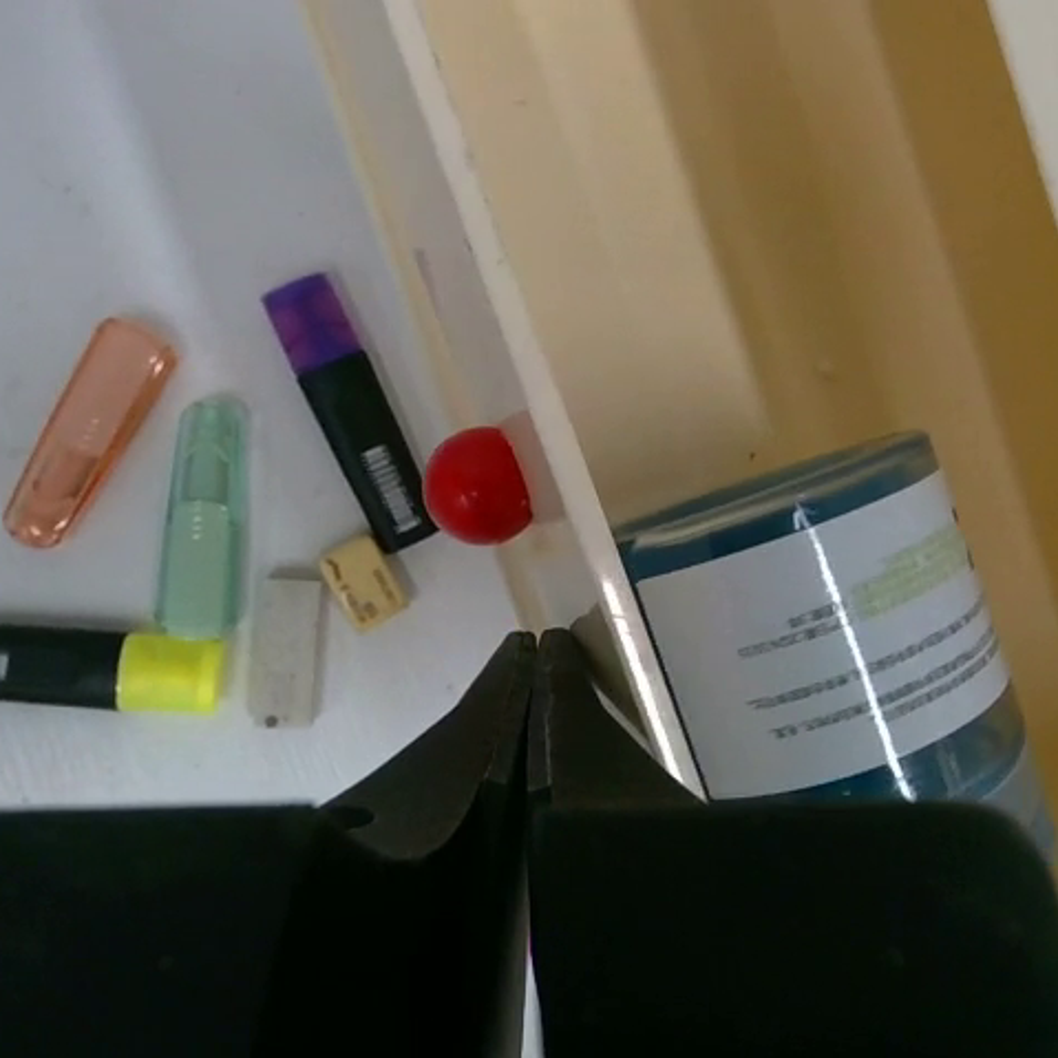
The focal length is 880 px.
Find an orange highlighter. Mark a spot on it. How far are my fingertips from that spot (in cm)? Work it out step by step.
Where the fingertips would meet: at (541, 649), depth: about 14.9 cm
Orange highlighter: at (122, 369), depth: about 30.1 cm
Ahead = object depth - fingertip depth = 30.1 - 14.9 = 15.2 cm
Right of the fingertips: about -15.1 cm
Down from the fingertips: about -7.7 cm
Distance = sqrt(ahead^2 + right^2 + down^2) = sqrt(15.2^2 + (-15.1)^2 + (-7.7)^2) = 22.8 cm
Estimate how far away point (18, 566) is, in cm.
30.3
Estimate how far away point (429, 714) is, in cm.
33.6
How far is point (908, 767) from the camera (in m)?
0.12
